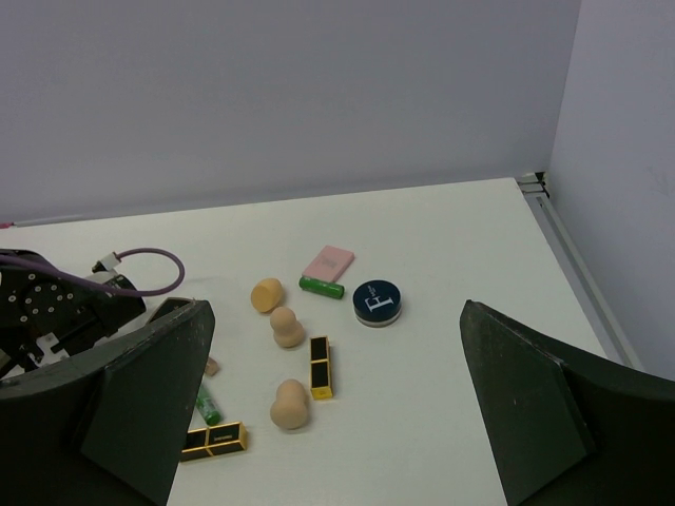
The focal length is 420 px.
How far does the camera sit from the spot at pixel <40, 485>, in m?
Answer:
0.068
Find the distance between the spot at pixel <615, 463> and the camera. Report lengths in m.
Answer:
0.064
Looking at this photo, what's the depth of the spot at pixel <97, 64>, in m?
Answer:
0.684
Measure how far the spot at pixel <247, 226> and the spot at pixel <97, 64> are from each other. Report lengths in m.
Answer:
0.362
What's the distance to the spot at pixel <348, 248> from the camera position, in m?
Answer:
0.669
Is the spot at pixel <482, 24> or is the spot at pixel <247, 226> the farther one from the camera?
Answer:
spot at pixel <247, 226>
